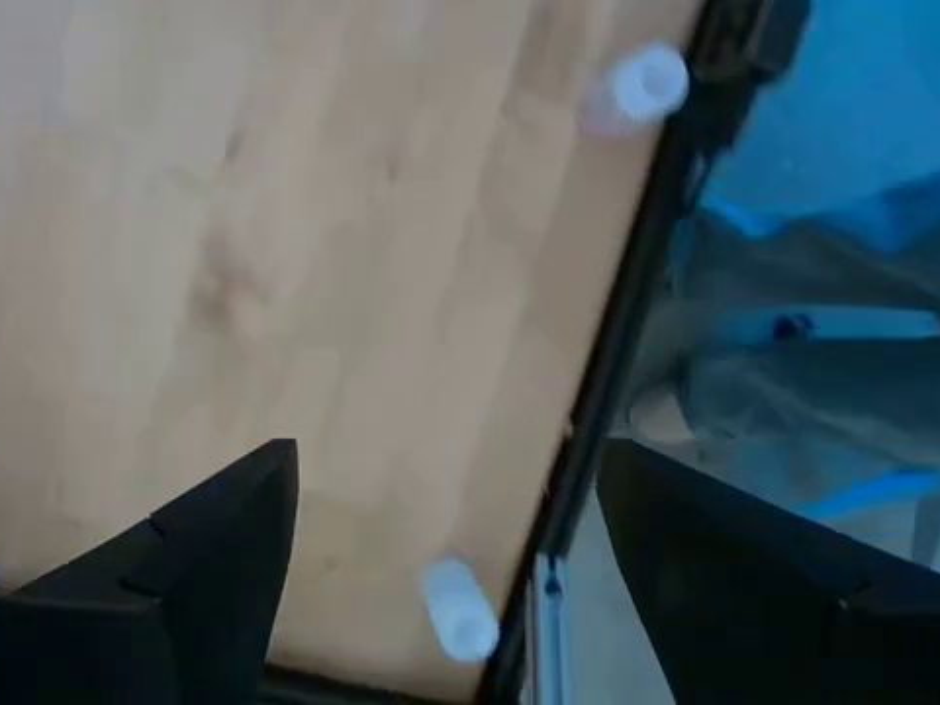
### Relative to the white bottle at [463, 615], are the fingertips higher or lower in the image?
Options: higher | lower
higher

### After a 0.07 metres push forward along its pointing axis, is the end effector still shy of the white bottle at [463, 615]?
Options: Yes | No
Yes

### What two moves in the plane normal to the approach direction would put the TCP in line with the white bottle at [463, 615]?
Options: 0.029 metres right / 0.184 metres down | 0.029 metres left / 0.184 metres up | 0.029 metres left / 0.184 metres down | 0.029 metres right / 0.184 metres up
0.029 metres right / 0.184 metres down

